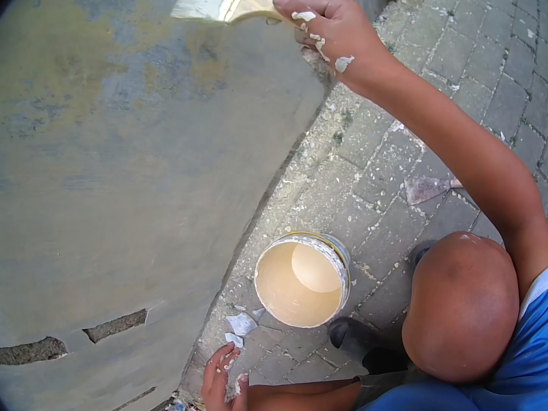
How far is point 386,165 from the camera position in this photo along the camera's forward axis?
1.716 ft

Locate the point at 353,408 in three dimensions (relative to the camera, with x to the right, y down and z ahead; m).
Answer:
(0.127, 0.362, 0.275)

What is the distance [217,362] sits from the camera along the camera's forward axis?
275 millimetres

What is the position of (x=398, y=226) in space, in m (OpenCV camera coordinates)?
(0.301, 0.051, 0.509)

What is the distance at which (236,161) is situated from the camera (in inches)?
18.23

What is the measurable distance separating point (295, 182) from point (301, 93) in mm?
245

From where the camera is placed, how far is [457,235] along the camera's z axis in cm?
16.5

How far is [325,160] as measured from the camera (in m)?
0.60

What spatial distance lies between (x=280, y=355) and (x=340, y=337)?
25.0 centimetres

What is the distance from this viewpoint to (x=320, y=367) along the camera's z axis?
2.003 ft

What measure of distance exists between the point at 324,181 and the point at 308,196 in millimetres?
61

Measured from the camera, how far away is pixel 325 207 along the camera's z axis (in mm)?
611

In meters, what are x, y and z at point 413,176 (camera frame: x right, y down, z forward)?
(0.337, -0.072, 0.489)

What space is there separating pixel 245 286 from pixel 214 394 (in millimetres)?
489

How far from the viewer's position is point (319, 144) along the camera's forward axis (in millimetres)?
601

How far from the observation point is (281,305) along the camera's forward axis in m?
0.52
